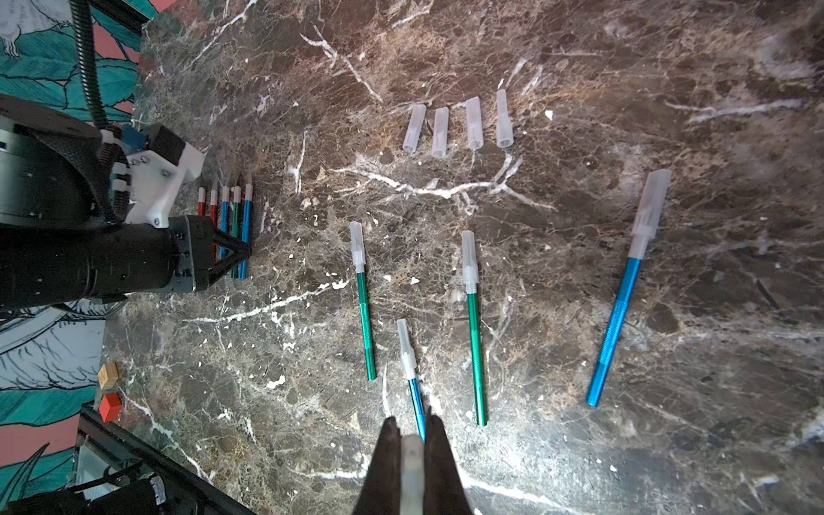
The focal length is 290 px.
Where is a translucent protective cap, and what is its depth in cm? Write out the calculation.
Position in the image: (356, 231)
Edge pixels: (355, 221), (360, 272)
Apparent span = sqrt((360 - 355)**2 + (272 - 221)**2) = 51 px
Real span ~ 4.8 cm
Distance = focal length * real span / apparent span = 290 * 4.8 / 51 = 27.3 cm
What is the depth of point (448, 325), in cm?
24.5
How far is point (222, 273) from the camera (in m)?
0.324
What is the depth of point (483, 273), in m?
0.235
